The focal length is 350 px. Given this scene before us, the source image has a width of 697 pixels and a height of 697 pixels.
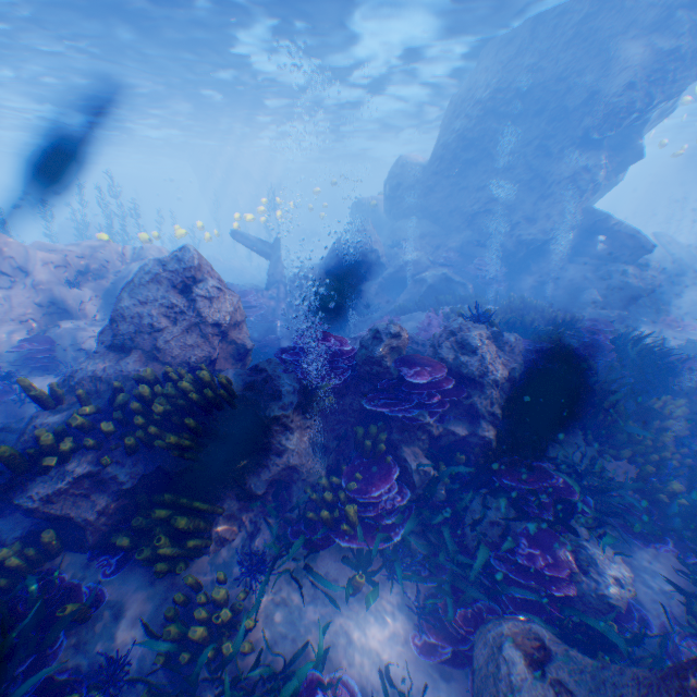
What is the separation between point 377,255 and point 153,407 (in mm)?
15360

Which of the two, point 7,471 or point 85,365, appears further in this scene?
point 85,365

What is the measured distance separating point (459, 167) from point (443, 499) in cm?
1792

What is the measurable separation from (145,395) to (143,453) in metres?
1.00

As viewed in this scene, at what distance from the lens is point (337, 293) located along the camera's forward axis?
51.7ft

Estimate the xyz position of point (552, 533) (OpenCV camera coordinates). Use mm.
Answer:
(3099, 2802, 5289)

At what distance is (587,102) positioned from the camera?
13.8 m

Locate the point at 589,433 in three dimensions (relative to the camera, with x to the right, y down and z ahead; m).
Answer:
(4.89, 1.73, 7.06)

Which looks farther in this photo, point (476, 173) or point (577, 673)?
point (476, 173)

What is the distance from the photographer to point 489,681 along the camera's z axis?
3.89m

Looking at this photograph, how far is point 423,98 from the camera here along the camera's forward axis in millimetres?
24469

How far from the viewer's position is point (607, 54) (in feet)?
42.6

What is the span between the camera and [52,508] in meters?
4.75

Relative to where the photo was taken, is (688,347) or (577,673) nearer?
(577,673)

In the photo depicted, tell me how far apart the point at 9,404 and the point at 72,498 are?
220 inches

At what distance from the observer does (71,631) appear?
4.46 meters

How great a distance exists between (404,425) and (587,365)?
536 centimetres

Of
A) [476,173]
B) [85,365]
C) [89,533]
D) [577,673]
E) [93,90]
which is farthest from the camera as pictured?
[93,90]

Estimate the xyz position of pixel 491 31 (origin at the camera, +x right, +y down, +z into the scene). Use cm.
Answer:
(627, -1391, 1527)

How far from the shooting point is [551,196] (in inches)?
618

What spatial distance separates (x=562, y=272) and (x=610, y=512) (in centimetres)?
1364

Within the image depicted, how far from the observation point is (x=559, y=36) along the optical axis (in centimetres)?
1365

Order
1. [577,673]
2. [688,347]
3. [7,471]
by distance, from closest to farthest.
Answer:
[577,673], [7,471], [688,347]
